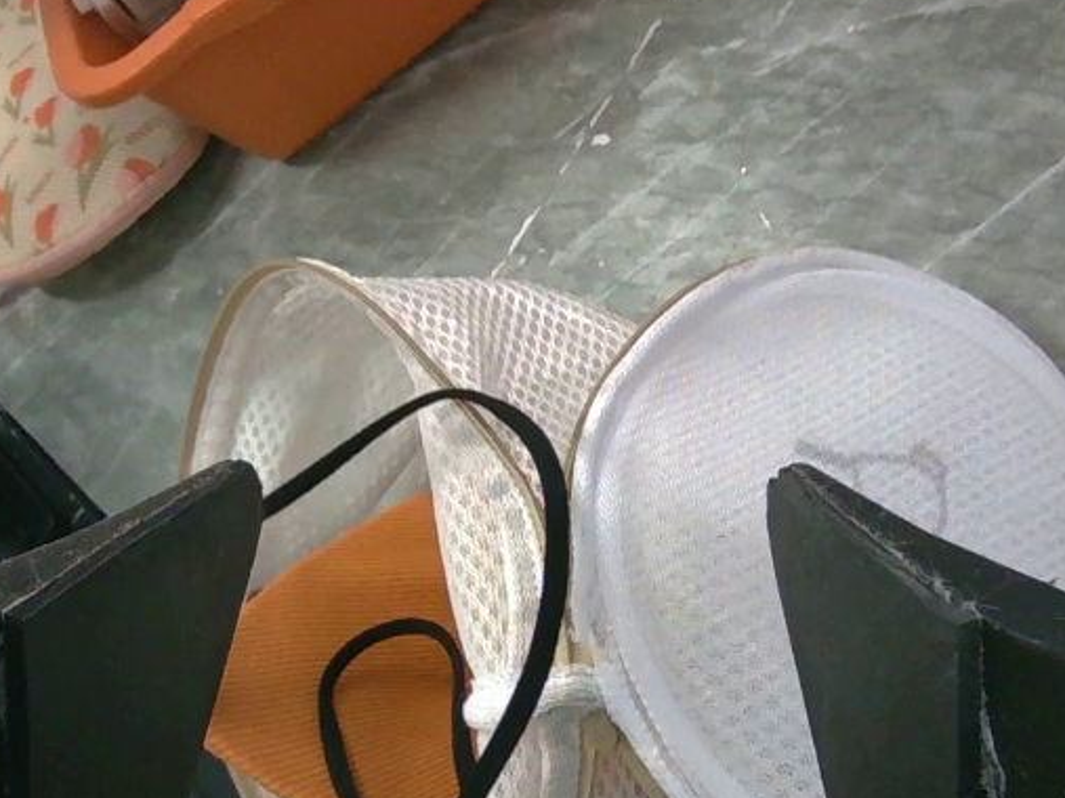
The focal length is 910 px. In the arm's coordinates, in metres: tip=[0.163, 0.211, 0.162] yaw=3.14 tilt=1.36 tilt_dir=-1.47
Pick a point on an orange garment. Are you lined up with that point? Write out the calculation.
Orange garment: pixel (366, 580)
Spot straight below the gripper: (644, 562)
Gap right in the image ≈ -0.096 m
Gap up in the image ≈ 0.014 m
Image right, in the arm's axes = (cos(yaw), sin(yaw)) = (cos(3.14), sin(3.14)) = (-1.000, 0.002)
Image up, in the arm's axes = (-sin(yaw), cos(yaw)) = (-0.002, -1.000)
Move = gap right × image right + gap up × image up = -0.096 × (-1.000, 0.002) + 0.014 × (-0.002, -1.000) = (0.096, -0.014) m
Goal = tip + move = (0.163, 0.211) + (0.096, -0.014) = (0.259, 0.197) m
Distance to move = √(0.096² + (-0.014)²) = 0.097 m
Lined up (within 0.02 m)? 0.097 ≥ 0.02, so no
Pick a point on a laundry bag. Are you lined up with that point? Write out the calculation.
Laundry bag: pixel (818, 360)
Spot straight below the gripper: (644, 562)
Gap right in the image ≈ 0.036 m
Gap up in the image ≈ 0.055 m
Image right, in the arm's axes = (cos(yaw), sin(yaw)) = (cos(3.14), sin(3.14)) = (-1.000, 0.002)
Image up, in the arm's axes = (-sin(yaw), cos(yaw)) = (-0.002, -1.000)
Move = gap right × image right + gap up × image up = 0.036 × (-1.000, 0.002) + 0.055 × (-0.002, -1.000) = (-0.036, -0.055) m
Goal = tip + move = (0.163, 0.211) + (-0.036, -0.055) = (0.127, 0.156) m
Distance to move = √((-0.036)² + (-0.055)²) = 0.066 m
Lined up (within 0.02 m)? 0.066 ≥ 0.02, so no
